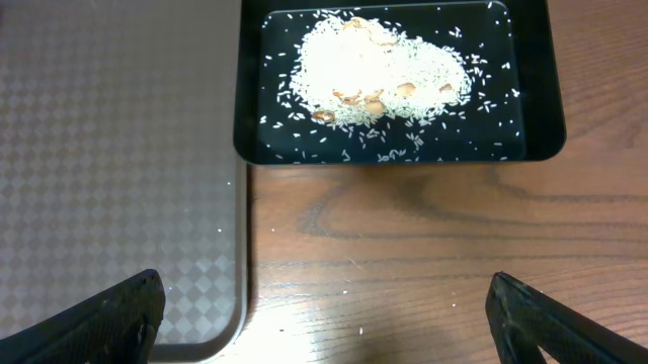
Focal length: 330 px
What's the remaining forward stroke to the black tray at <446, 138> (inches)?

8.7in

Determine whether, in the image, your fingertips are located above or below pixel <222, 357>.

above

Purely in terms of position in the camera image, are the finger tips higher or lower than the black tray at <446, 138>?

lower

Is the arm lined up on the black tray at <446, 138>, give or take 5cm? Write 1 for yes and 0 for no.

0

